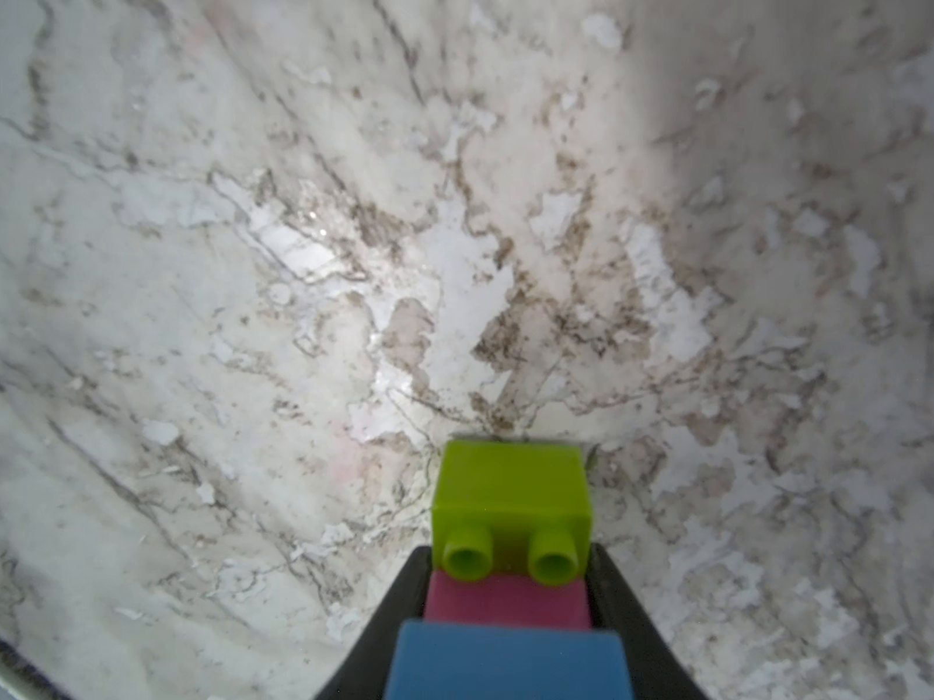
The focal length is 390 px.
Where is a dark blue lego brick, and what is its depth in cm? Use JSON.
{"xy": [473, 662], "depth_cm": 5.7}
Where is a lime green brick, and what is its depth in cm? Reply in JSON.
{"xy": [512, 506], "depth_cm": 7.8}
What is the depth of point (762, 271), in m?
0.08
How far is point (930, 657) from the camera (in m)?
0.12
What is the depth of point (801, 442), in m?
0.09
